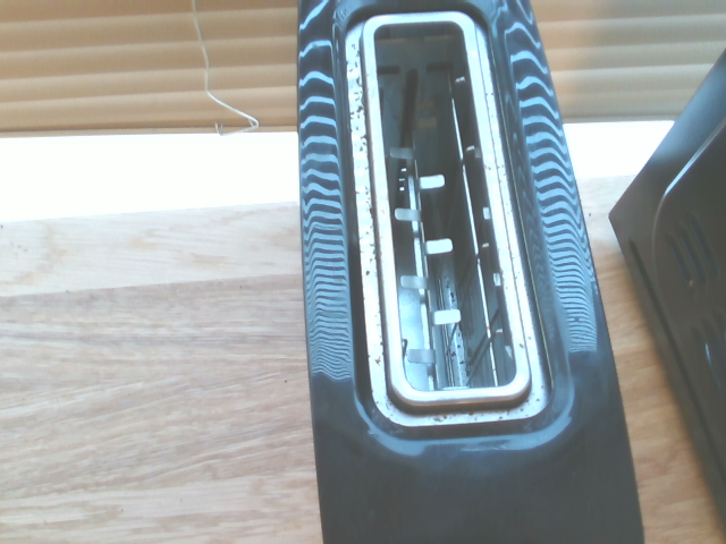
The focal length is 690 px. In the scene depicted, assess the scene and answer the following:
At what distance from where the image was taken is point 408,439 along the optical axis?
18.4 cm

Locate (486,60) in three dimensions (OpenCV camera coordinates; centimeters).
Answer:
(4.2, -7.1, 24.0)

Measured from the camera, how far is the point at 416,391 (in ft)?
0.622

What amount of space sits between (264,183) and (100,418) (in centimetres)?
15.5

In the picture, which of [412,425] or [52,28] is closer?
[412,425]

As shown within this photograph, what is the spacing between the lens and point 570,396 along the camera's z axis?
7.47 inches

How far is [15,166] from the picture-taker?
0.403m

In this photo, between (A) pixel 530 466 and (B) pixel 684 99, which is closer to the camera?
(A) pixel 530 466

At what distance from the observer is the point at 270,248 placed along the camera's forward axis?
374 mm

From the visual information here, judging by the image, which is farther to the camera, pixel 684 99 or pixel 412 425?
pixel 684 99

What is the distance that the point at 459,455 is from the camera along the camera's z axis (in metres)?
0.182

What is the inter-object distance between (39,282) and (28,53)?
12.2 centimetres

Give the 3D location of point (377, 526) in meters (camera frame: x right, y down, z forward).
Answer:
(0.003, 0.066, 0.175)

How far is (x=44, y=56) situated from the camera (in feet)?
1.215

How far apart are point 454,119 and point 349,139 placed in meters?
0.051

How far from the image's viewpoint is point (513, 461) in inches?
7.18

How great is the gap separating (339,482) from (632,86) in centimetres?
33.7
